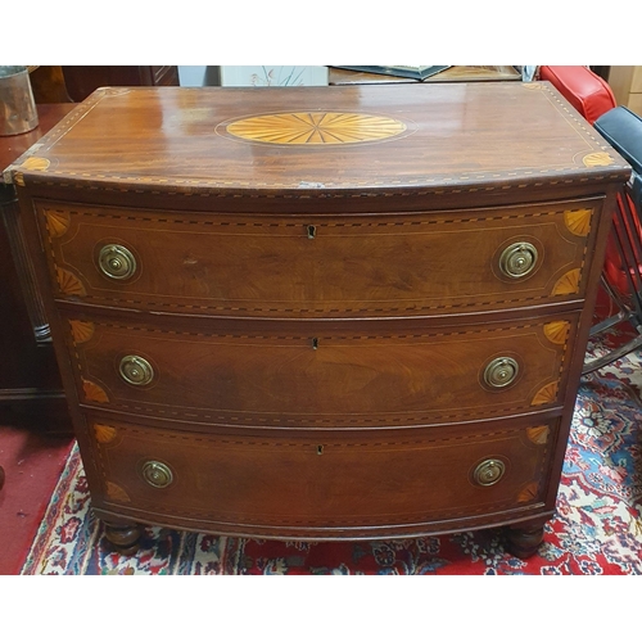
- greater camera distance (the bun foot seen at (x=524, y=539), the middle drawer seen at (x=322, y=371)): the bun foot
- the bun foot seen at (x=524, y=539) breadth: 0.1 metres
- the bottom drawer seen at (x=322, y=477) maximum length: 0.9 metres
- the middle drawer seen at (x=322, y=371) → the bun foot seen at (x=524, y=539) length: 0.6 metres
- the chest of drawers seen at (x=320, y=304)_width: 1.0 metres
